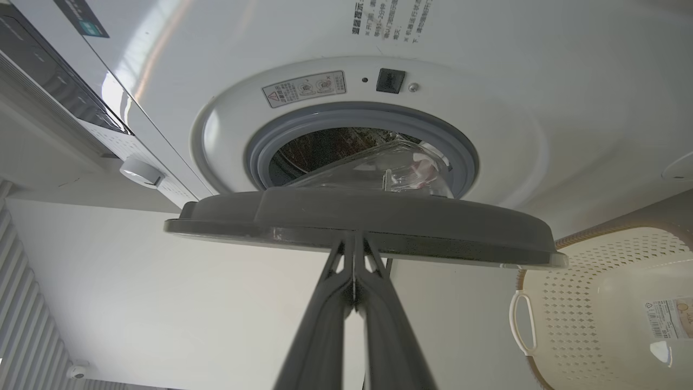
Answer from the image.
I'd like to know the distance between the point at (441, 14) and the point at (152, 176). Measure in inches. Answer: 15.9 in
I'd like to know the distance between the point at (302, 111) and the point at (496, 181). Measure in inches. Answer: 11.1 in
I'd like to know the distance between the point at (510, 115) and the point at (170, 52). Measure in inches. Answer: 12.0 in
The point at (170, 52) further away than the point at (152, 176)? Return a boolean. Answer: false
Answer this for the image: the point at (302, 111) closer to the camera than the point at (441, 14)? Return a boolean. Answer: false
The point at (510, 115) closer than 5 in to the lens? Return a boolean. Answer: false
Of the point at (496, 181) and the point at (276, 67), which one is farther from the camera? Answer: the point at (496, 181)
